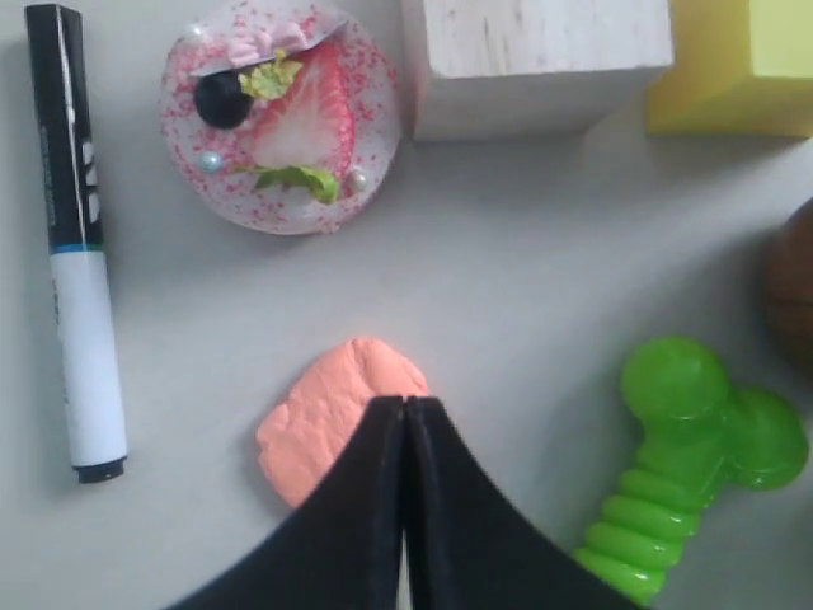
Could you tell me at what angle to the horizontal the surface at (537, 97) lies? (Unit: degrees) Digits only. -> 89
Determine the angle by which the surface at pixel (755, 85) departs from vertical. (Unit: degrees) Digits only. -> 1
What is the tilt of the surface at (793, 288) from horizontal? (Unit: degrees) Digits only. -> 89
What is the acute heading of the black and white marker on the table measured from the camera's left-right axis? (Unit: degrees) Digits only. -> 84
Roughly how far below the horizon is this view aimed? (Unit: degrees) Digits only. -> 87
